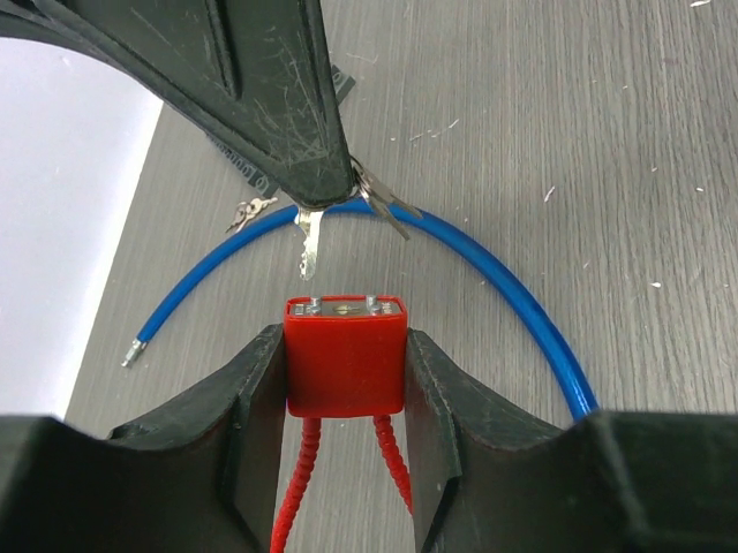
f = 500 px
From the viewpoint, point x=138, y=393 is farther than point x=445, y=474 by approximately 383 millimetres.
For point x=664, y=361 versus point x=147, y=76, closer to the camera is point x=147, y=76.
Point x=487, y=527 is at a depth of 62 millimetres.
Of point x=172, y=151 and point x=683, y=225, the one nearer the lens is point x=683, y=225.
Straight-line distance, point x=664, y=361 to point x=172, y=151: 576 millimetres.
